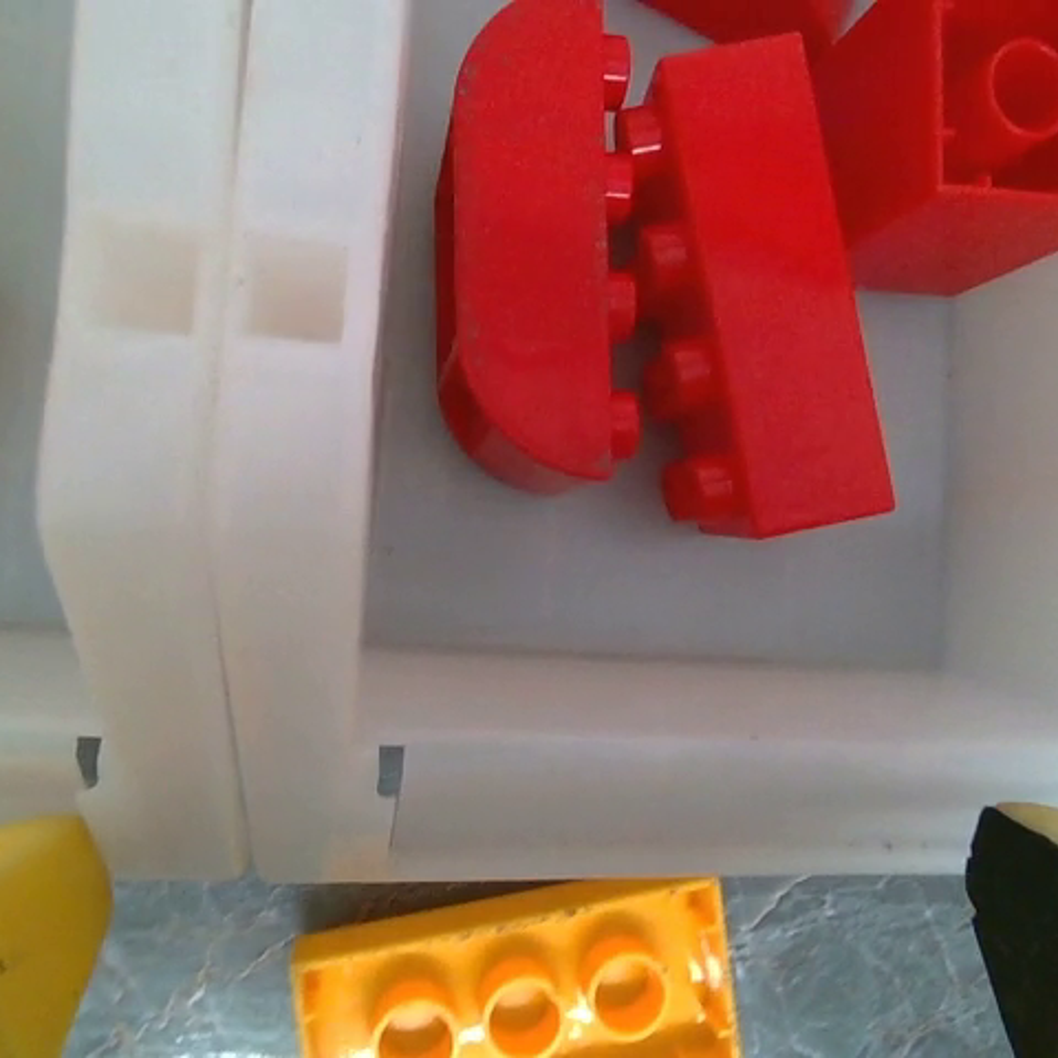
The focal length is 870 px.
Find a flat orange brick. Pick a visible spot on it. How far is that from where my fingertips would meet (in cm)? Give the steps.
Where the fingertips would meet: pixel (537, 852), depth ≈ 9.4 cm
Flat orange brick: pixel (516, 981), depth ≈ 12.2 cm
Ahead = object depth - fingertip depth = 12.2 - 9.4 = 2.8 cm
Right of the fingertips ≈ -0.3 cm
Down from the fingertips ≈ 2.9 cm
Straight-line distance = √(ahead² + right² + down²) = √(2.8² + (-0.3)² + 2.9²) = 4.0 cm
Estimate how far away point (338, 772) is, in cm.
8.4
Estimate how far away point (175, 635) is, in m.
0.07
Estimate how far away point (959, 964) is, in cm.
15.2
